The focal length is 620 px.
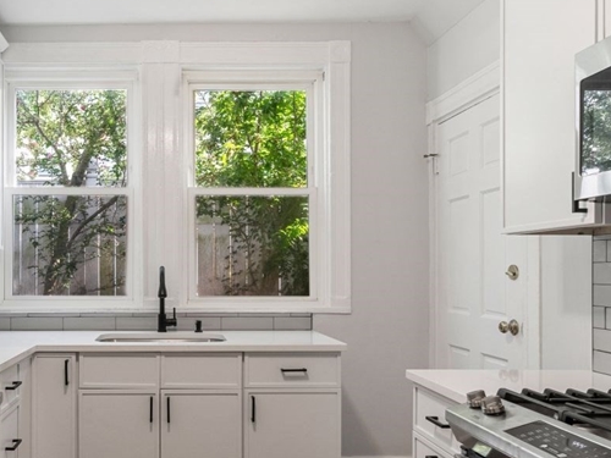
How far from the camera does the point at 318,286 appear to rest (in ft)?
12.0

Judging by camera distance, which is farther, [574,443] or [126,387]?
[126,387]

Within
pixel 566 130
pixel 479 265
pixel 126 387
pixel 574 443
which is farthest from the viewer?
pixel 479 265

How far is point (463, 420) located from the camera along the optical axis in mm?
1583

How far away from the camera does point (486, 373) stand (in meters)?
2.17

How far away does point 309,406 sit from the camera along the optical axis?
2856 millimetres

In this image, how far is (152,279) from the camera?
3.37 m

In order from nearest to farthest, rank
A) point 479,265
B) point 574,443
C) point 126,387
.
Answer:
point 574,443, point 126,387, point 479,265

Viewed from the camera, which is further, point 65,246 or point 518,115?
point 65,246

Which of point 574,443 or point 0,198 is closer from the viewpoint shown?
point 574,443

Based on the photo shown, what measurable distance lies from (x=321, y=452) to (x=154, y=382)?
2.72 ft

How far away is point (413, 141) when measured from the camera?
373 cm

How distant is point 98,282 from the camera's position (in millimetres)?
3416

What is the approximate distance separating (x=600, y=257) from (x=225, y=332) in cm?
178

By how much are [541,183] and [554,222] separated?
15 centimetres

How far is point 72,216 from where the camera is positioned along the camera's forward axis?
11.2 feet

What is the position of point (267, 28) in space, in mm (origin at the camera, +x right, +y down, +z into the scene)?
(-238, -1115, 3627)

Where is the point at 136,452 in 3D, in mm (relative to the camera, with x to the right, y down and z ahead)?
(-761, 1014, 2665)

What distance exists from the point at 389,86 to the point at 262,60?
28.6 inches

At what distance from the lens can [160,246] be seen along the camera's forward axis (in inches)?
133

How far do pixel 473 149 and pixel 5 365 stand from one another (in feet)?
7.80

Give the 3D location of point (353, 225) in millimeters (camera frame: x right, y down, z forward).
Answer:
(248, -12, 3637)

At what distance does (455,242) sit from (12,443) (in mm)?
2372
